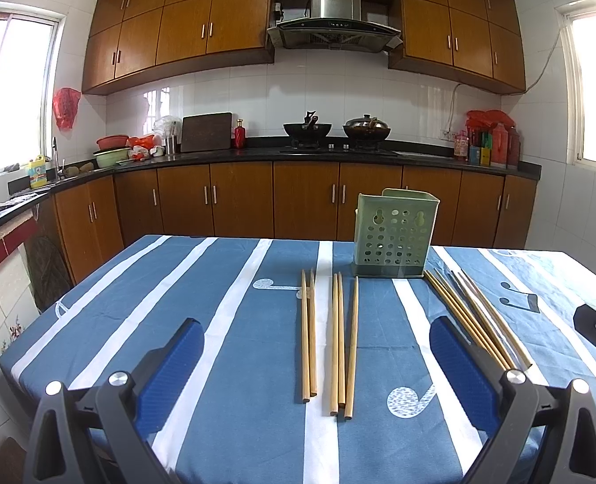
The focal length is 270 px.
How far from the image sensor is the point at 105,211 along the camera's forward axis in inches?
57.24

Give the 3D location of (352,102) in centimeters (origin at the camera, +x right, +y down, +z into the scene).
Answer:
(38.9, -103.9, 181.3)

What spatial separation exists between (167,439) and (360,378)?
0.196m

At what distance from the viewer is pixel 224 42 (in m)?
1.364

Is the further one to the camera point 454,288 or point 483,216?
point 483,216

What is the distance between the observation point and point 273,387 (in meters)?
0.238

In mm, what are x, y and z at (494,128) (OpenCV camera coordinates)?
(1432, -856, 1501)

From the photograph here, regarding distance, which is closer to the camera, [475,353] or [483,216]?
[475,353]

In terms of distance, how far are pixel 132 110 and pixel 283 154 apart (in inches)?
62.88

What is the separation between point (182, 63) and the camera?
1.491 m

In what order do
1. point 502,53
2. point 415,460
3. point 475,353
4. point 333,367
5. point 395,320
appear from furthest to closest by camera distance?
point 502,53
point 395,320
point 333,367
point 415,460
point 475,353

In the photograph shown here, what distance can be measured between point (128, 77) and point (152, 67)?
0.261 meters

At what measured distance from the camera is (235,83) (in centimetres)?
179.5

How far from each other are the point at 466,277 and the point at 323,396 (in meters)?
0.360

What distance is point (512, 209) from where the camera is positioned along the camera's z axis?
57.79 inches

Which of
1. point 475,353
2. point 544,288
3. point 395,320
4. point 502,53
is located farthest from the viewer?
point 502,53

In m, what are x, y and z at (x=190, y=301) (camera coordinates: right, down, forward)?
(-0.158, 0.086, 0.371)

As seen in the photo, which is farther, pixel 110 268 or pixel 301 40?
pixel 301 40

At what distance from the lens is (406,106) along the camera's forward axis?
70.57 inches

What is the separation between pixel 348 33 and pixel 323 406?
6.115ft

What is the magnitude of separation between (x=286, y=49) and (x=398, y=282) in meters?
1.991

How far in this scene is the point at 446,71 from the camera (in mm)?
1465

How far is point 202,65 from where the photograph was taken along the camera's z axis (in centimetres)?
160.8
